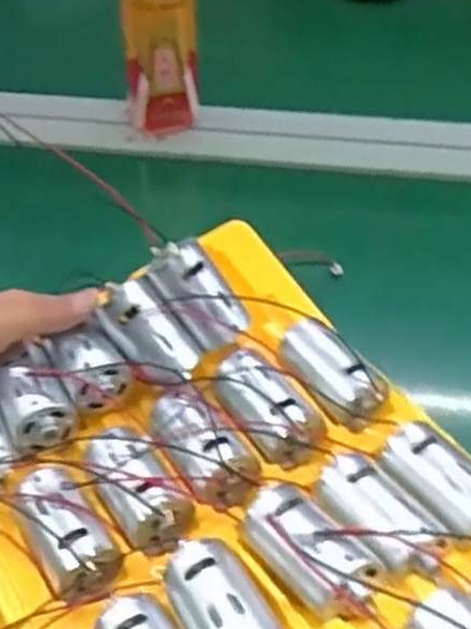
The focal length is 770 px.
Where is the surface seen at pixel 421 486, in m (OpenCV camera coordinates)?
(0.089, 0.082, 0.381)

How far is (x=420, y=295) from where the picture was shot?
0.729m

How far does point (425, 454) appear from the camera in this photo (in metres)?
0.383

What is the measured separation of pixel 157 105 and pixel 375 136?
214 mm

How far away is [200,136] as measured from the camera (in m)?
0.762

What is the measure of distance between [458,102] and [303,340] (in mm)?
727

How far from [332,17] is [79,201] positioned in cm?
40.7

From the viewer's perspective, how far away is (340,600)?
0.321 meters

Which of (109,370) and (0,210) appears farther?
(0,210)

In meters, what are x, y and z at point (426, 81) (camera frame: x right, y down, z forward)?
(0.249, -0.305, 1.022)

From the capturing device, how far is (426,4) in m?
0.967

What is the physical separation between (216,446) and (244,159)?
1.370ft

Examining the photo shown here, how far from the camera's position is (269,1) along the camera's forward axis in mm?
922

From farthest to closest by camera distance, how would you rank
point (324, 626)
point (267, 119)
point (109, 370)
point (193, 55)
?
1. point (267, 119)
2. point (193, 55)
3. point (109, 370)
4. point (324, 626)

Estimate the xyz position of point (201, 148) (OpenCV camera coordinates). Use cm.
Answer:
(-3.3, -16.2, 74.8)

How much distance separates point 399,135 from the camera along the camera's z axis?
2.476 feet

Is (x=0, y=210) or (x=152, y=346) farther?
(x=0, y=210)

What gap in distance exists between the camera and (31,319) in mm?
409

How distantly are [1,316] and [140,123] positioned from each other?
408 mm

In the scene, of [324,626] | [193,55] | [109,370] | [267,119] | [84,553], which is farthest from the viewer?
[267,119]

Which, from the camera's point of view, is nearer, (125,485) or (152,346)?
(125,485)

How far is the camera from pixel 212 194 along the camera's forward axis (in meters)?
0.744

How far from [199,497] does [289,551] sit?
63mm
